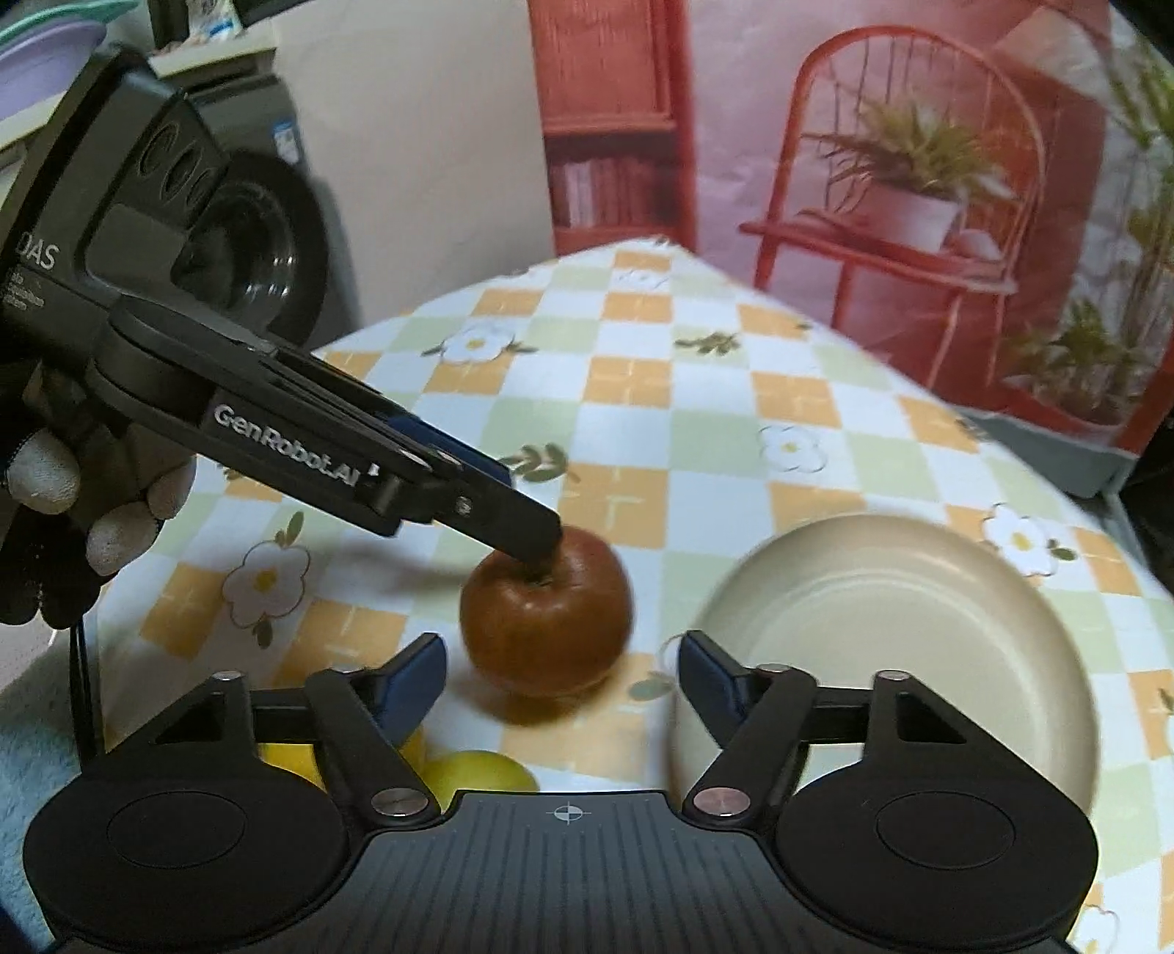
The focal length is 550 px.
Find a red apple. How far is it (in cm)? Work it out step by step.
Pixel: (548, 630)
Opposite edges: (466, 646), (630, 589)
Size in pixels = sqrt((630 - 466)^2 + (646 - 589)^2) = 174 px
Actual size ≈ 5.9 cm
Depth = focal length * actual size / size in pixels = 550 * 5.9 / 174 = 18.6 cm
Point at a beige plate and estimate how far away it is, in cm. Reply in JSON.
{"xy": [850, 597], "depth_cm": 21.6}
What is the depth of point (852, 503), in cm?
26.3
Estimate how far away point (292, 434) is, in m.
0.103
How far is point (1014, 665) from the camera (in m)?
0.178
